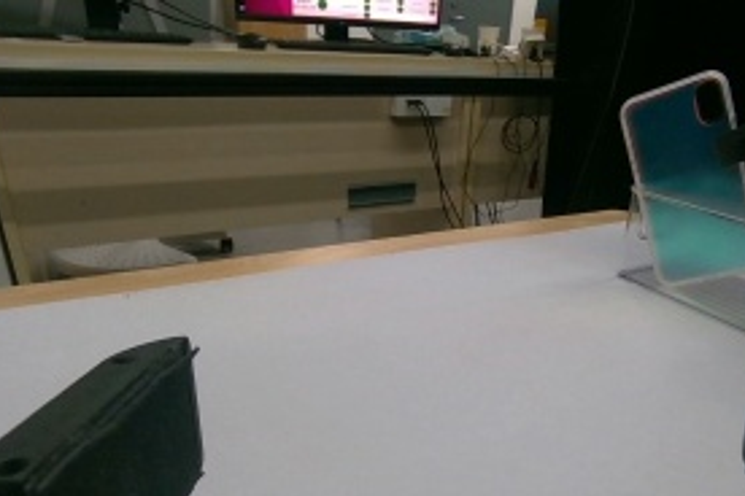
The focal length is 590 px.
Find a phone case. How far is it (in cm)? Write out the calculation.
Location: (692, 190)
Endpoints: (671, 83), (709, 276)
Size in pixels = sqrt((709 - 671)^2 + (276 - 83)^2) = 197 px
True size: about 14.3 cm
Distance from the camera = focal length * true size / size in pixels = 590 * 14.3 / 197 = 42.8 cm
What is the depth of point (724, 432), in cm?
28.7
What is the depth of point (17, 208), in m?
1.23
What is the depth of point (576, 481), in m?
0.25
